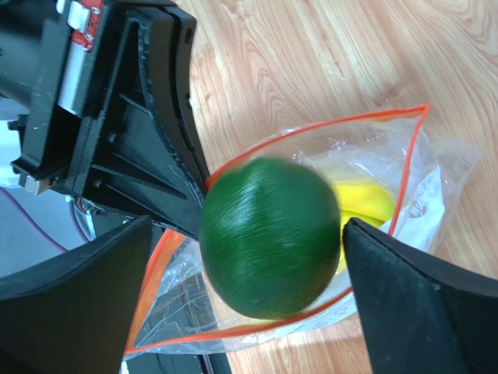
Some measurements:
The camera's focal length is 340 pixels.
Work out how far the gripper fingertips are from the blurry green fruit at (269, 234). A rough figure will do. about 23 mm
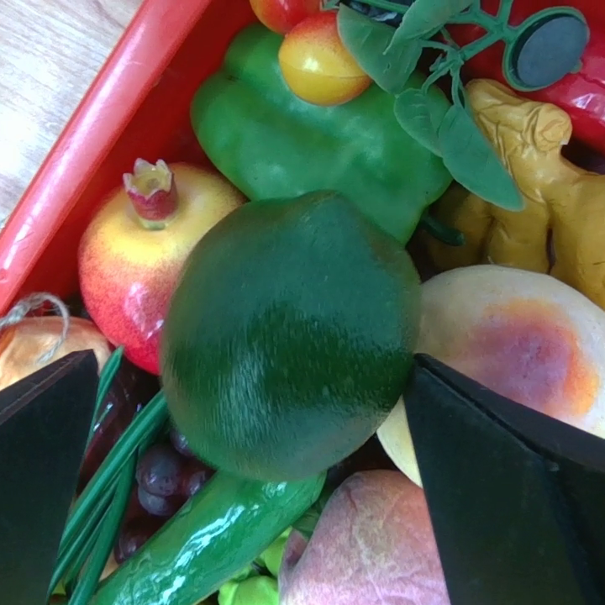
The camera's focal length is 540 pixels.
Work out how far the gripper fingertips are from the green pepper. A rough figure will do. about 69 mm
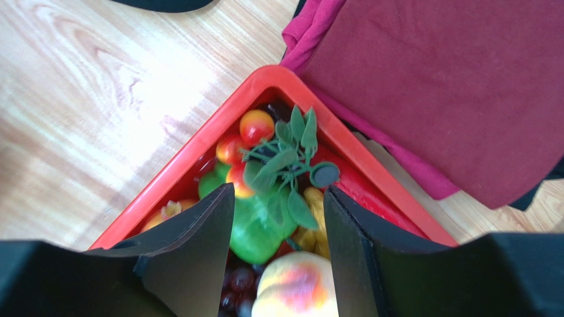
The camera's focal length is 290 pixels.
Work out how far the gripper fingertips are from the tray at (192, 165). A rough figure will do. about 76 mm
